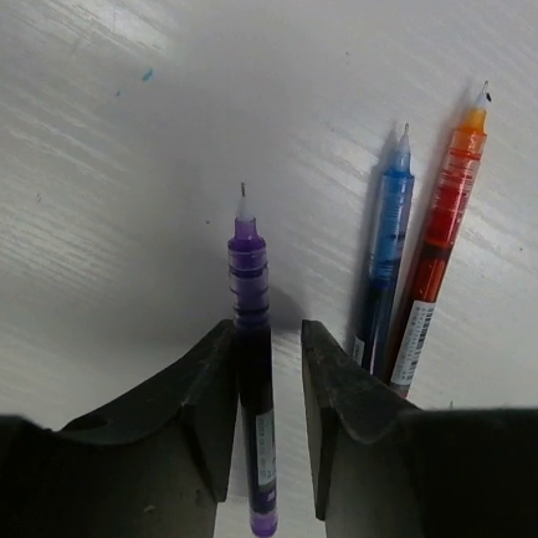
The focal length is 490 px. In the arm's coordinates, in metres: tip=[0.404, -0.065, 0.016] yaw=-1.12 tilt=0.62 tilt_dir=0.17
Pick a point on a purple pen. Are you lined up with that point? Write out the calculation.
Purple pen: at (245, 246)
Going straight down, the gripper lands at: (270, 328)
Error right in the picture ~ -0.008 m
Error up in the picture ~ 0.029 m
Picture right, in the arm's axes = (cos(yaw), sin(yaw)) = (cos(-1.12), sin(-1.12)) = (0.436, -0.900)
Picture up, in the arm's axes = (-sin(yaw), cos(yaw)) = (0.900, 0.436)
Move = error right * picture right + error up * picture up = -0.008 * (0.436, -0.900) + 0.029 * (0.900, 0.436) = (0.023, 0.020) m
Goal = tip + move = (0.404, -0.065) + (0.023, 0.020) = (0.427, -0.045) m
Length of the move = sqrt(0.023**2 + 0.020**2) = 0.030 m
Lined up (within 0.02 m)? 0.030 >= 0.02, so no
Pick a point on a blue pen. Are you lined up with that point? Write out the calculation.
Blue pen: at (398, 180)
Going straight down, the gripper lands at: (270, 328)
Error right in the picture ~ 0.035 m
Error up in the picture ~ 0.045 m
Picture right, in the arm's axes = (cos(yaw), sin(yaw)) = (cos(-1.12), sin(-1.12)) = (0.436, -0.900)
Picture up, in the arm's axes = (-sin(yaw), cos(yaw)) = (0.900, 0.436)
Move = error right * picture right + error up * picture up = 0.035 * (0.436, -0.900) + 0.045 * (0.900, 0.436) = (0.056, -0.012) m
Goal = tip + move = (0.404, -0.065) + (0.056, -0.012) = (0.460, -0.077) m
Length of the move = sqrt(0.056**2 + (-0.012)**2) = 0.057 m
Lined up (within 0.02 m)? 0.057 >= 0.02, so no
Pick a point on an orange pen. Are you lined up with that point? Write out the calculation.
Orange pen: at (455, 182)
Going straight down, the gripper lands at: (270, 328)
Error right in the picture ~ 0.054 m
Error up in the picture ~ 0.044 m
Picture right, in the arm's axes = (cos(yaw), sin(yaw)) = (cos(-1.12), sin(-1.12)) = (0.436, -0.900)
Picture up, in the arm's axes = (-sin(yaw), cos(yaw)) = (0.900, 0.436)
Move = error right * picture right + error up * picture up = 0.054 * (0.436, -0.900) + 0.044 * (0.900, 0.436) = (0.063, -0.029) m
Goal = tip + move = (0.404, -0.065) + (0.063, -0.029) = (0.467, -0.094) m
Length of the move = sqrt(0.063**2 + (-0.029)**2) = 0.069 m
Lined up (within 0.02 m)? 0.069 >= 0.02, so no
